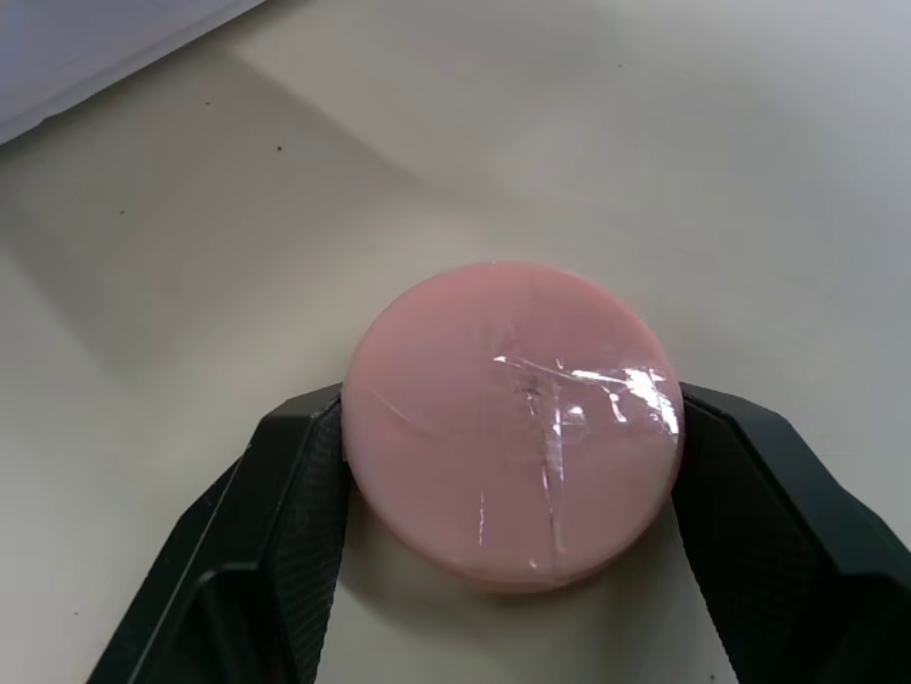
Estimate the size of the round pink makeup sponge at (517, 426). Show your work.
Actual size ≈ 5.1 cm
Opposite edges: (393, 302), (633, 542)
Apparent size = √((633 - 393)² + (542 - 302)²) = 339 px
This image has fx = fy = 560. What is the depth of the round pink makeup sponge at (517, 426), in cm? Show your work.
Depth = focal length · actual size / apparent size = 560 · 5.1 / 339 = 8.4 cm
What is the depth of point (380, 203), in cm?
12.8
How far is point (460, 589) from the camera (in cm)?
8.1
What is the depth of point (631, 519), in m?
0.077
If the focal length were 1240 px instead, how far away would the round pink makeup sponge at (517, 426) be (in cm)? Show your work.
Depth = focal length · actual size / apparent size = 1240 · 5.1 / 339 = 18.7 cm
